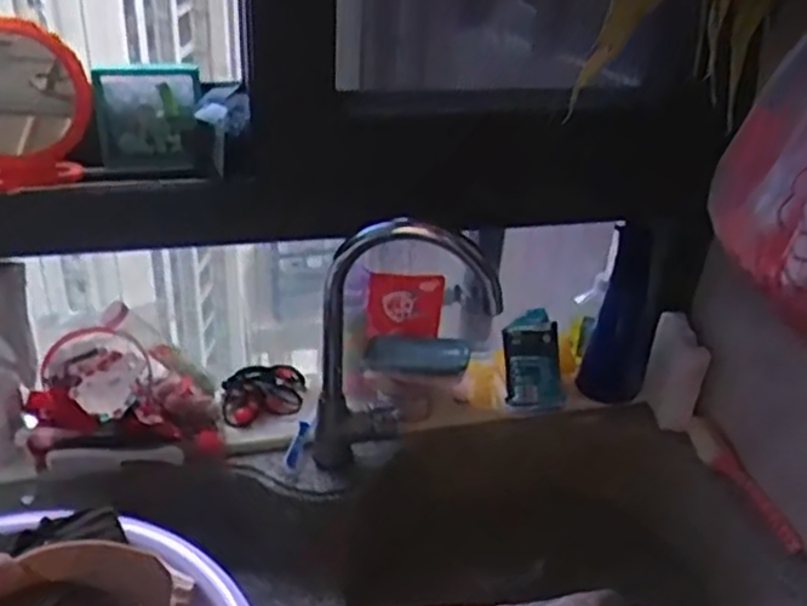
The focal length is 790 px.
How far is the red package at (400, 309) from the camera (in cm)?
106.7
